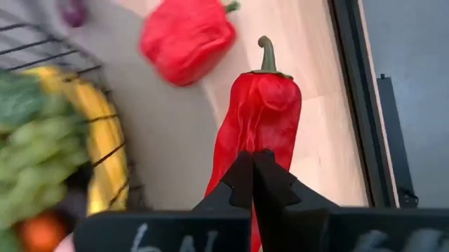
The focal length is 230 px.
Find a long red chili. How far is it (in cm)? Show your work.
Position in the image: (259, 119)
Endpoints: (227, 114), (296, 127)
Apparent span = √((296 − 227)² + (127 − 114)²) = 70 px
Actual span ≈ 3.7 cm
Depth = focal length × actual span ÷ apparent span = 230 × 3.7 ÷ 70 = 12.2 cm
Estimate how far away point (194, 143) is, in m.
0.25
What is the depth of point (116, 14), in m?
0.23
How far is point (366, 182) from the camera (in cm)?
25.9
